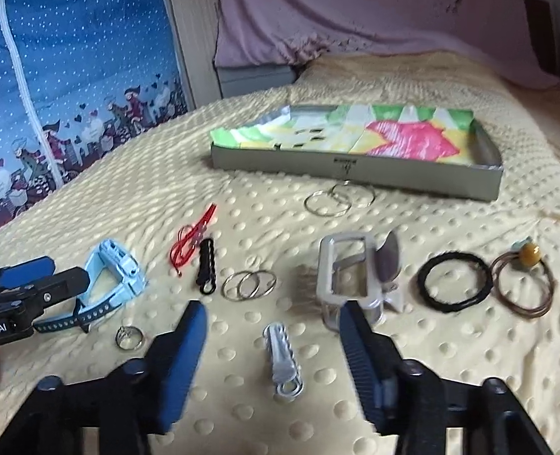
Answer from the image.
Q1. At what distance from the camera does point (359, 453) appear? Reply in plain English.
A1. Point (359, 453) sits about 4.2 in away.

Q2. How far away from the viewer does point (358, 240) sit? Reply in plain English.
A2. Roughly 7.7 in.

Q3. Q: distance between point (487, 168) and point (375, 200)? Reply in plain English.
A3. Around 4.6 in.

